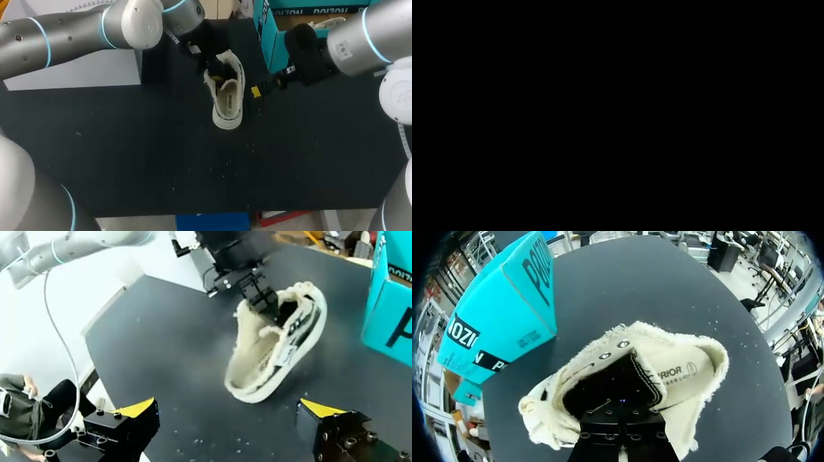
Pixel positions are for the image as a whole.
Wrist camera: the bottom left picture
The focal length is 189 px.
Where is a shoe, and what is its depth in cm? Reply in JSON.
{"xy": [277, 349], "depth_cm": 26.2}
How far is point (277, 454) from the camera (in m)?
0.24
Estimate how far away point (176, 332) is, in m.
0.44
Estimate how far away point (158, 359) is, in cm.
41.2
